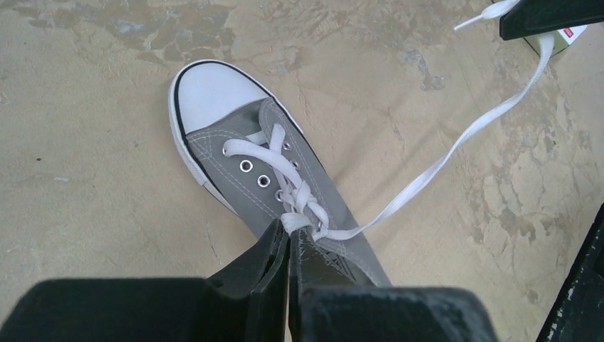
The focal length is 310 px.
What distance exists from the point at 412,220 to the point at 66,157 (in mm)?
286

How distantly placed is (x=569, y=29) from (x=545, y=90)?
0.077 m

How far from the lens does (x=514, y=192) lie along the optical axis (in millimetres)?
331

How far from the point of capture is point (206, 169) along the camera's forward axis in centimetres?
20.9

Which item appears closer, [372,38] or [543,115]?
[372,38]

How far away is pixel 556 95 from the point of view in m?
0.398

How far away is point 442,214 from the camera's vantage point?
29.7 cm

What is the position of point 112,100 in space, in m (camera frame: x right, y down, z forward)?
(-0.153, -0.058, 0.239)

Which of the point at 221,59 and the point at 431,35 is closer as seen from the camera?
the point at 221,59

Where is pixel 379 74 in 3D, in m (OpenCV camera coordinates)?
(0.077, -0.105, 0.322)

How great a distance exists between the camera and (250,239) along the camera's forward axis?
240mm

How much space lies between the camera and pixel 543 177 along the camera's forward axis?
350 millimetres

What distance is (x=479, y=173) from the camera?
324mm

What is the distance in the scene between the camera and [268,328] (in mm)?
63

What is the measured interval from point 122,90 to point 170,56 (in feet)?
0.163

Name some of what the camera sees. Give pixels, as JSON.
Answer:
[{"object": "short strand", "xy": [295, 221]}, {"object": "long strand", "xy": [426, 176]}]

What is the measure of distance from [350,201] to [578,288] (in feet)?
0.870
